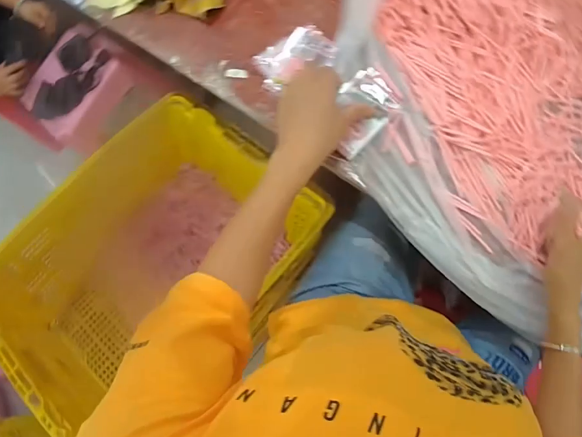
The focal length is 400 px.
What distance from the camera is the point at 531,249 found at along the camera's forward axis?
412 mm

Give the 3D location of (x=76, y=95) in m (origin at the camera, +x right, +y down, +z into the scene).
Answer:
(-0.535, -0.295, 0.852)

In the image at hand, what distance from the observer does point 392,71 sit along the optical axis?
0.476m

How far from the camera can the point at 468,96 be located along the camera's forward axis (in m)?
0.451

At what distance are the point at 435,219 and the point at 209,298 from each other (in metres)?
0.270

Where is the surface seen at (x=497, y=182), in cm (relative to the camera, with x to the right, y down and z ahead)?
(25.1, -4.0, 43.7)

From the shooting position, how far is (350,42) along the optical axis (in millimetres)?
485

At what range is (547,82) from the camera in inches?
16.82

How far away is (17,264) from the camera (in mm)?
609

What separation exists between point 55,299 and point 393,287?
0.736 meters

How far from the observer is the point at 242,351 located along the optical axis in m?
0.386

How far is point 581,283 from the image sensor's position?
0.341m

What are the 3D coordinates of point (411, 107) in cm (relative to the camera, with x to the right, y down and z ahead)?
(15.3, -13.8, 47.2)

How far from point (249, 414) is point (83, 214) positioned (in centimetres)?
66.6

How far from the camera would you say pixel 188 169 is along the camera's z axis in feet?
2.872
